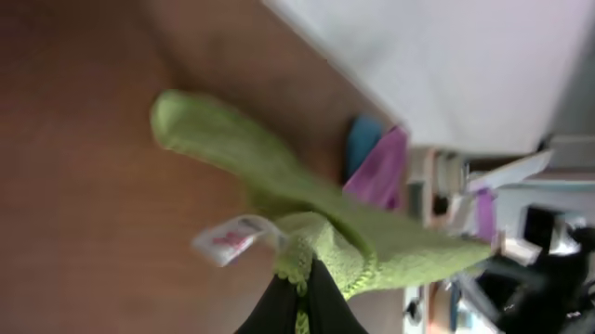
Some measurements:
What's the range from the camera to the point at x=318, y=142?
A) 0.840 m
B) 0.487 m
B)
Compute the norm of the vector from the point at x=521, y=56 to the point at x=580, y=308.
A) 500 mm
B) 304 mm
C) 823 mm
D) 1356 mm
A)
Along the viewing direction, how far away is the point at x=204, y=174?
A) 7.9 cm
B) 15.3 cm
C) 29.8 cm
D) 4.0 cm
C)
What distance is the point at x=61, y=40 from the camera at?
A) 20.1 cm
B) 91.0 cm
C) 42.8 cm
A)
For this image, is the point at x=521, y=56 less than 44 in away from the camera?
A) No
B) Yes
B)
